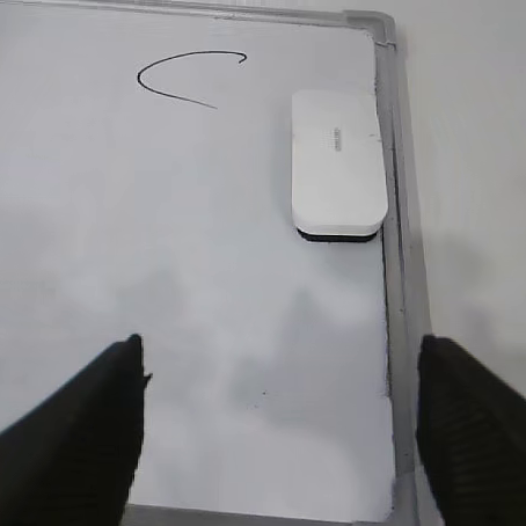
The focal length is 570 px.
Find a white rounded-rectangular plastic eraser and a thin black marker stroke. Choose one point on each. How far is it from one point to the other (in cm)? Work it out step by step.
White rounded-rectangular plastic eraser: at (341, 194), depth ≈ 36.3 cm
Thin black marker stroke: at (202, 52), depth ≈ 48.9 cm
Offset in the image plane ≈ 17.2 cm
Depth offset = 48.9 - 36.3 = 12.6 cm
Distance = sqrt(offset in the image plane^2 + depth offset^2) = sqrt(17.2^2 + 12.6^2) = 21.3 cm
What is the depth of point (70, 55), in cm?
47.9
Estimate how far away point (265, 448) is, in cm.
29.9
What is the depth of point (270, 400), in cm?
31.4
